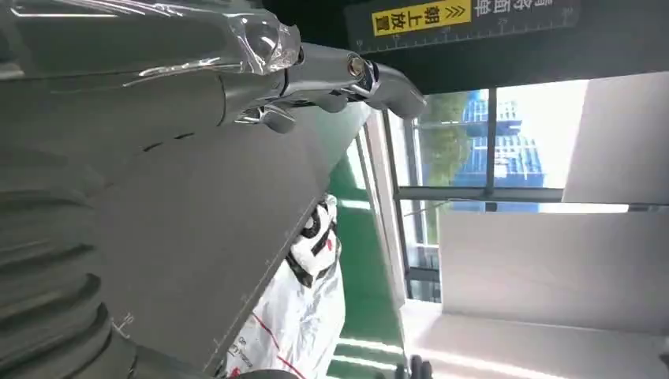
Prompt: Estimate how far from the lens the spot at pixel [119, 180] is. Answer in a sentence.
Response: The spot at pixel [119, 180] is at a depth of 219 mm.

